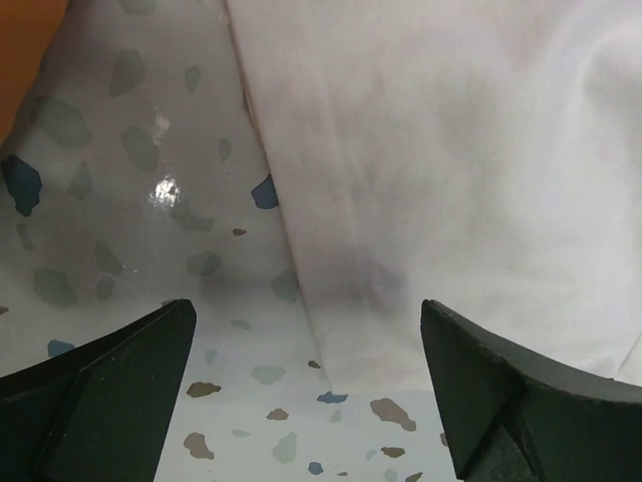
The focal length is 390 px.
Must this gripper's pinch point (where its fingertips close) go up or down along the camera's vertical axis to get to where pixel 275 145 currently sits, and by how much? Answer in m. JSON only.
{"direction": "up", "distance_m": 0.060}

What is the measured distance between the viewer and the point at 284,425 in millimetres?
191

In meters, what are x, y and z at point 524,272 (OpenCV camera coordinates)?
(0.087, 0.013, 0.171)

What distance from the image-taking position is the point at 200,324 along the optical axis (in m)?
0.17

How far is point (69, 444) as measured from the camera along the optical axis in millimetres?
75

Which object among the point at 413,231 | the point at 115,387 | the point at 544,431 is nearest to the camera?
the point at 544,431

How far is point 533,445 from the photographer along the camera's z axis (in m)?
0.07

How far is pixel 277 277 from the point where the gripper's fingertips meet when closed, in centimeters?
2.1

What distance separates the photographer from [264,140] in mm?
141

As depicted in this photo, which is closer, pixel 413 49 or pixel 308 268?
pixel 413 49

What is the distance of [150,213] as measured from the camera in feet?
0.48

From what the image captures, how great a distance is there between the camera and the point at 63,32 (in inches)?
4.85

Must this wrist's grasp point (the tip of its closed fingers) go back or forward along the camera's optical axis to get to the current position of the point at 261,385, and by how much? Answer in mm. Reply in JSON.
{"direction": "forward", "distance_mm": 33}

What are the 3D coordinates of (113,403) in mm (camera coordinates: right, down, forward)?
(-50, 37, 91)

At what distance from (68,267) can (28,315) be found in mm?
29

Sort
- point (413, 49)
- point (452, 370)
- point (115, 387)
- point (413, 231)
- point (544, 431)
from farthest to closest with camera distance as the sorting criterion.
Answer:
1. point (413, 231)
2. point (413, 49)
3. point (452, 370)
4. point (115, 387)
5. point (544, 431)

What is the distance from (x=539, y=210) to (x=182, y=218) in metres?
0.14

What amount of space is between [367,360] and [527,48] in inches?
5.55

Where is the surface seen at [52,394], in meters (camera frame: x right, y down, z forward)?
(-0.050, 0.027, 0.071)

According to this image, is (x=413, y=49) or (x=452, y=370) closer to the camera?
(x=452, y=370)

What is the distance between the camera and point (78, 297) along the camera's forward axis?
15.7 cm

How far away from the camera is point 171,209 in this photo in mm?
147

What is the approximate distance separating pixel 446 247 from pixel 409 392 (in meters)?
0.08

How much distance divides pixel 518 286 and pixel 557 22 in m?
0.10

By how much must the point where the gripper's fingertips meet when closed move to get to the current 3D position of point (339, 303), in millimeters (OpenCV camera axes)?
(13, 1, 21)

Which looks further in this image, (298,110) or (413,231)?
(413,231)

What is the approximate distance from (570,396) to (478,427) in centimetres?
3.9
